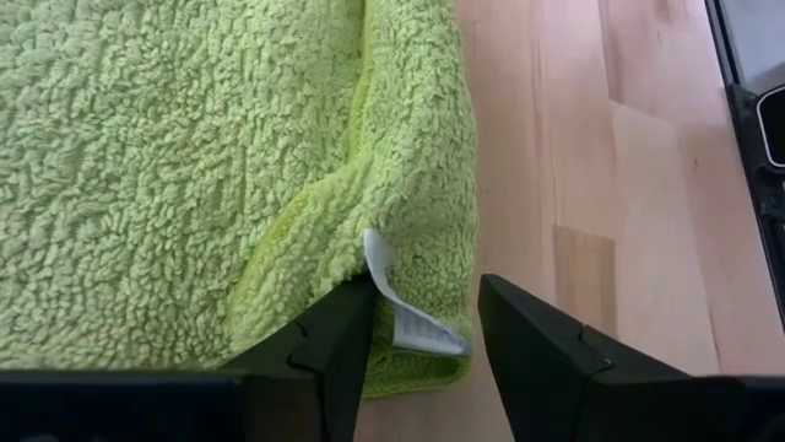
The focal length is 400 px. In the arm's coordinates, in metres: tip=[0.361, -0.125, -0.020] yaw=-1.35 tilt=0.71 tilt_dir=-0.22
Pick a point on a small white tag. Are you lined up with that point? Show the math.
Small white tag: at (399, 301)
Where the gripper would land if it went straight down: (432, 293)
Gap right in the picture ≈ -0.013 m
Gap up in the picture ≈ -0.002 m
Picture right, in the arm's axes = (cos(yaw), sin(yaw)) = (cos(-1.35), sin(-1.35)) = (0.219, -0.976)
Picture up, in the arm's axes = (-sin(yaw), cos(yaw)) = (0.976, 0.219)
Move = gap right * picture right + gap up * picture up = -0.013 * (0.219, -0.976) + (-0.002) * (0.976, 0.219) = (-0.005, 0.012) m
New position = tip + move = (0.361, -0.125) + (-0.005, 0.012) = (0.356, -0.113) m
Length of the move = sqrt((-0.005)^2 + 0.012^2) = 0.013 m
Lined up (within 0.02 m)? 0.013 < 0.02, so yes
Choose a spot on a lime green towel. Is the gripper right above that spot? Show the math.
Lime green towel: at (185, 173)
Where the gripper would land if it went straight down: (432, 293)
Gap right in the picture ≈ -0.066 m
Gap up in the picture ≈ 0.029 m
Picture right, in the arm's axes = (cos(yaw), sin(yaw)) = (cos(-1.35), sin(-1.35)) = (0.219, -0.976)
Picture up, in the arm's axes = (-sin(yaw), cos(yaw)) = (0.976, 0.219)
Move = gap right * picture right + gap up * picture up = -0.066 * (0.219, -0.976) + 0.029 * (0.976, 0.219) = (0.014, 0.071) m
New position = tip + move = (0.361, -0.125) + (0.014, 0.071) = (0.375, -0.054) m
Length of the move = sqrt(0.014^2 + 0.071^2) = 0.072 m
Lined up (within 0.02 m)? 0.072 >= 0.02, so no
